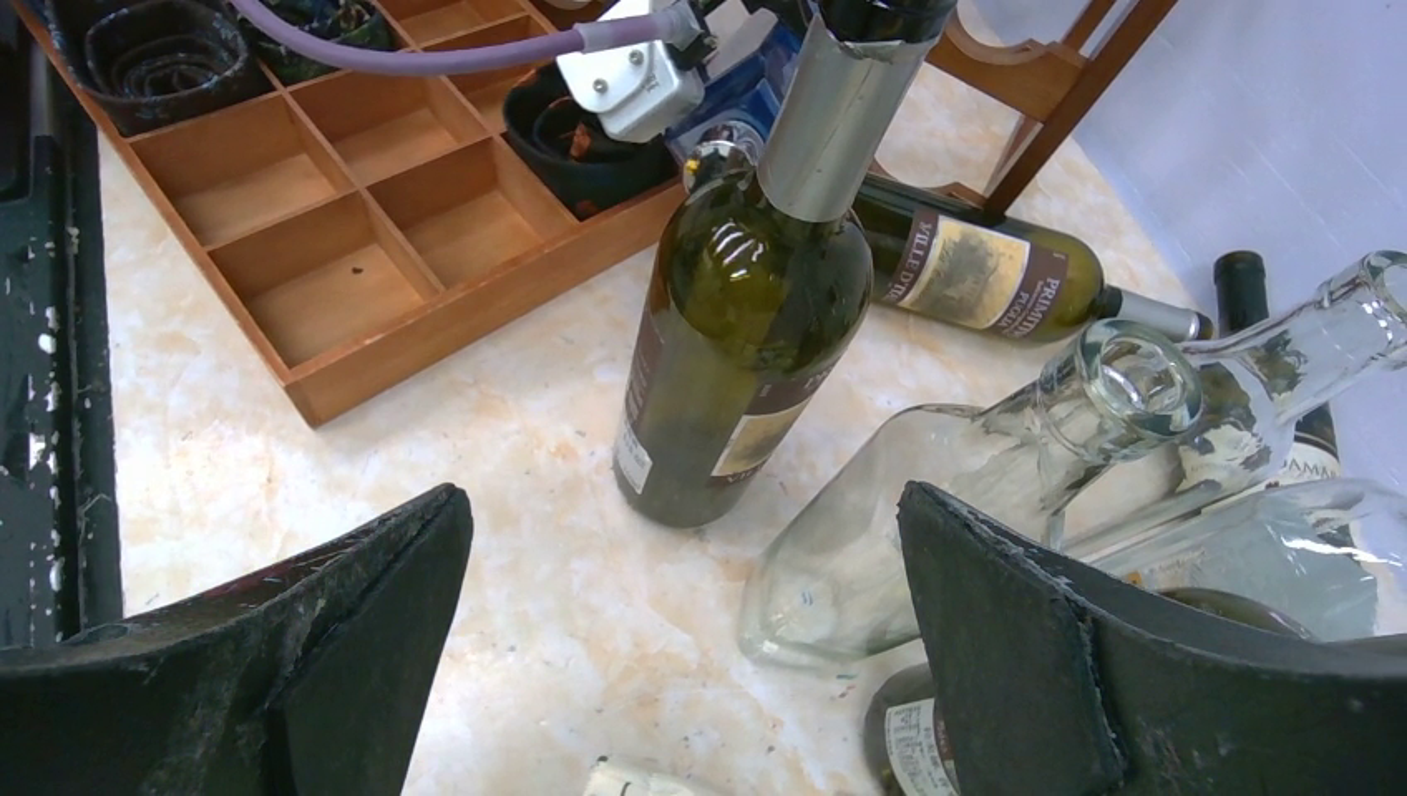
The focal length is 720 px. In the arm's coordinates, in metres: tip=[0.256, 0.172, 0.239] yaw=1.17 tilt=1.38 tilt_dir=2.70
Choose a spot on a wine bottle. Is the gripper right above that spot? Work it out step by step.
Wine bottle: at (764, 277)
Spot straight below the gripper: (585, 672)
Error right in the picture ≈ 0.029 m
Error up in the picture ≈ 0.084 m
Picture right, in the arm's axes = (cos(yaw), sin(yaw)) = (cos(1.17), sin(1.17)) = (0.390, 0.921)
Picture up, in the arm's axes = (-sin(yaw), cos(yaw)) = (-0.921, 0.390)
Move = error right × picture right + error up × picture up = 0.029 × (0.390, 0.921) + 0.084 × (-0.921, 0.390) = (-0.066, 0.059) m
Target = tip + move = (0.256, 0.172) + (-0.066, 0.059) = (0.190, 0.231) m
Distance to move = √((-0.066)² + 0.059²) = 0.089 m
Lined up (within 0.02 m)? 0.089 ≥ 0.02, so no
